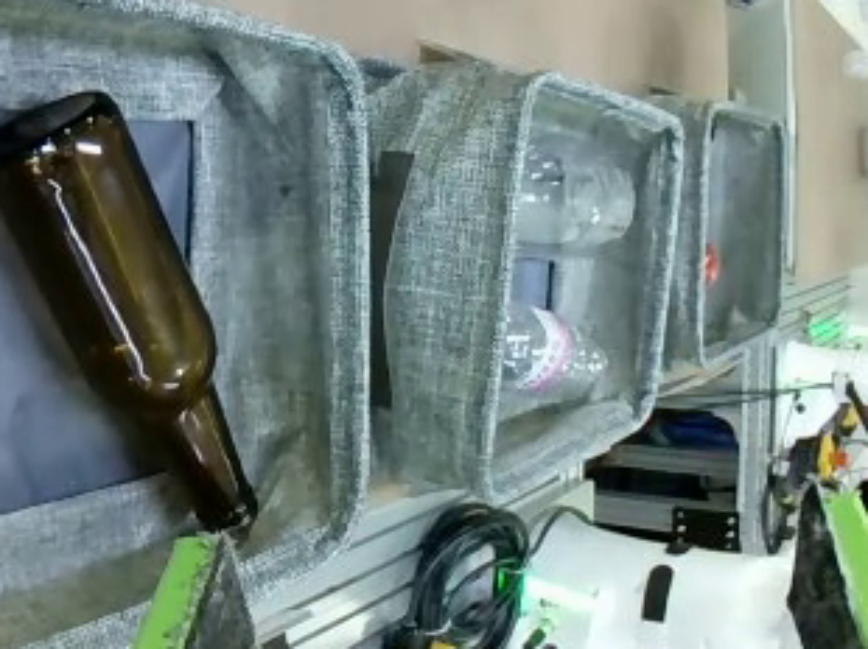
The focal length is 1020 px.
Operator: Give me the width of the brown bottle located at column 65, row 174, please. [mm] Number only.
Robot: 55
